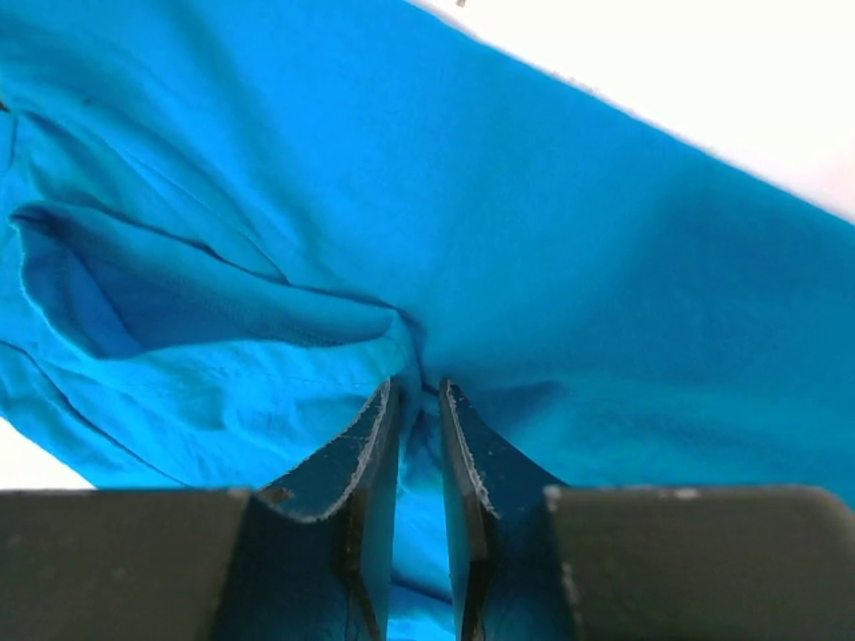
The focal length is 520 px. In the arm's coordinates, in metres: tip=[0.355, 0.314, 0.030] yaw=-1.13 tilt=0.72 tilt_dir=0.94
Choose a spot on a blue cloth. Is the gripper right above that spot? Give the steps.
Blue cloth: pixel (274, 207)
Where the gripper would land: (428, 385)
Error right in the image ≈ -0.047 m
Error up in the image ≈ 0.052 m
Image right, in the arm's axes = (cos(yaw), sin(yaw)) = (cos(-1.13), sin(-1.13)) = (0.427, -0.904)
Image up, in the arm's axes = (-sin(yaw), cos(yaw)) = (0.904, 0.427)
Move = error right · image right + error up · image up = -0.047 · (0.427, -0.904) + 0.052 · (0.904, 0.427) = (0.027, 0.065) m
Goal = tip + move = (0.355, 0.314) + (0.027, 0.065) = (0.382, 0.379) m
Distance to move = √(0.027² + 0.065²) = 0.070 m
Lined up (within 0.02 m)? 0.070 ≥ 0.02, so no
